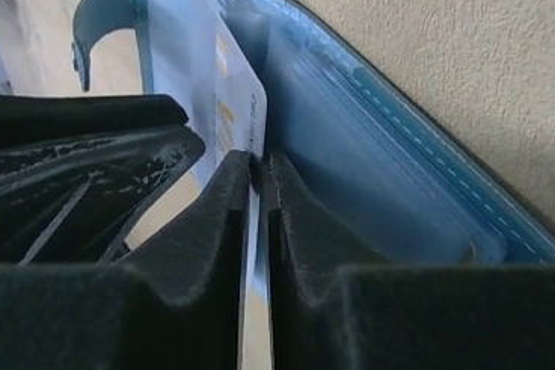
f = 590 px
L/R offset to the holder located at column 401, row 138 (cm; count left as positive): -2.9
